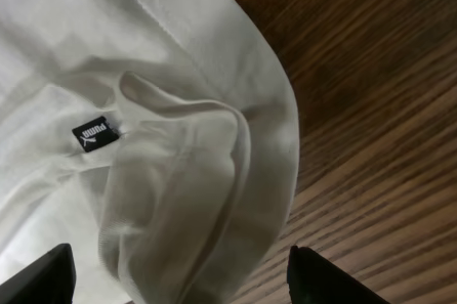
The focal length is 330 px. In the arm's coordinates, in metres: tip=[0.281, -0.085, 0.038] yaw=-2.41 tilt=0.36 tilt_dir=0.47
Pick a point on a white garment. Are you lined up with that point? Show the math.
White garment: at (22, 44)
Going straight down, the gripper lands at: (227, 189)
Error right in the image ≈ -0.103 m
Error up in the image ≈ 0.055 m
Image right, in the arm's axes = (cos(yaw), sin(yaw)) = (cos(-2.41), sin(-2.41)) = (-0.744, -0.668)
Image up, in the arm's axes = (-sin(yaw), cos(yaw)) = (0.668, -0.744)
Move = error right × image right + error up × image up = -0.103 × (-0.744, -0.668) + 0.055 × (0.668, -0.744) = (0.113, 0.028) m
Target = tip + move = (0.281, -0.085) + (0.113, 0.028) = (0.394, -0.057) m
Distance to move = √(0.113² + 0.028²) = 0.116 m
Lined up (within 0.02 m)? 0.116 ≥ 0.02, so no
